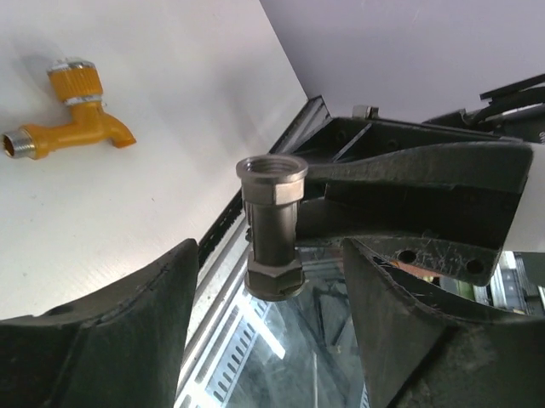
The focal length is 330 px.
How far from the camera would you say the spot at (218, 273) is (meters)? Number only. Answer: 0.407
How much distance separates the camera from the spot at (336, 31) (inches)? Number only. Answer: 26.7
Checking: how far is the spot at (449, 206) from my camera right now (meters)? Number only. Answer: 0.169
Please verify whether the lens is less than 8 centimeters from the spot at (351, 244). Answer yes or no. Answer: No
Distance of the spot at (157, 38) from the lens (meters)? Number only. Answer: 0.403
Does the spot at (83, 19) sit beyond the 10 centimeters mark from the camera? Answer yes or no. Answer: Yes
